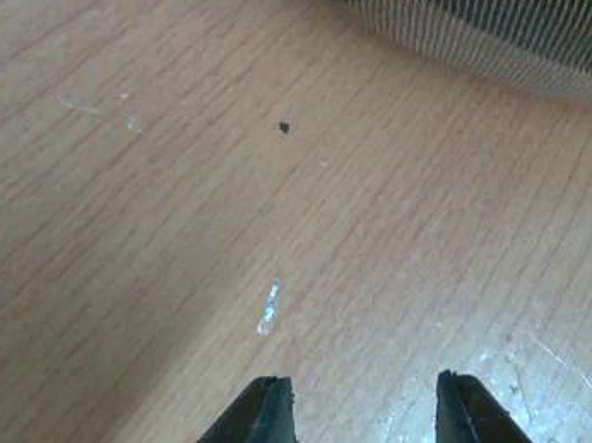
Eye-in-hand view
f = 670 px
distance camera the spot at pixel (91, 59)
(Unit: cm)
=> 12.8 cm or so.
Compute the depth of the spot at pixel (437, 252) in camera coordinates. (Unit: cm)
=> 15.1 cm.
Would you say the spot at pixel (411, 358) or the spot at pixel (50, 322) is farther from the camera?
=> Farther: the spot at pixel (411, 358)
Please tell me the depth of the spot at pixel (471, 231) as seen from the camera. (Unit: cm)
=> It's roughly 15.6 cm from the lens.
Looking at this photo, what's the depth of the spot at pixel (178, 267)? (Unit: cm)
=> 12.9 cm.
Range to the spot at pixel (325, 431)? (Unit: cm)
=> 13.5 cm, roughly.
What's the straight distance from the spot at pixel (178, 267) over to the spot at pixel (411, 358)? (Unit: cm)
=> Roughly 5.4 cm.
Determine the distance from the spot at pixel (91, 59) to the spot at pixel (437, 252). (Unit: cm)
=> The distance is about 8.3 cm.
